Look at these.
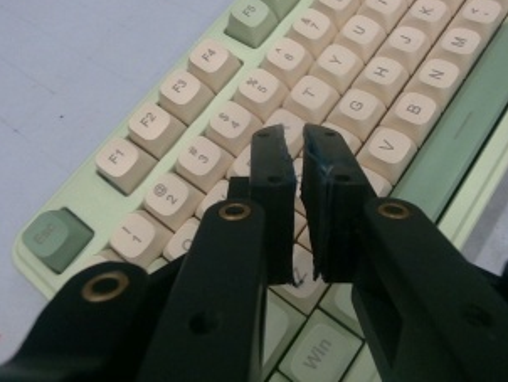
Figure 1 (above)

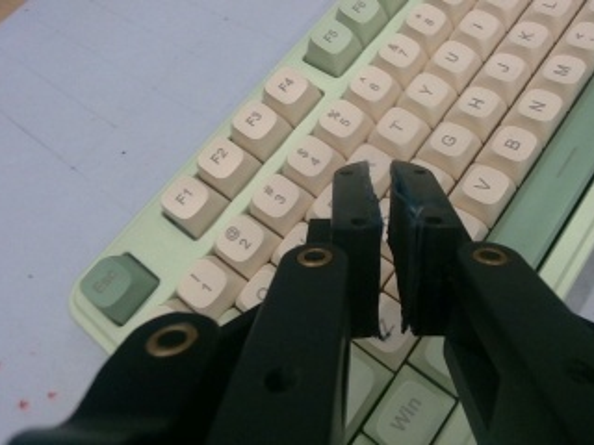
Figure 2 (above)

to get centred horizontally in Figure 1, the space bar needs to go left.
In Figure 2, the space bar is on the right.
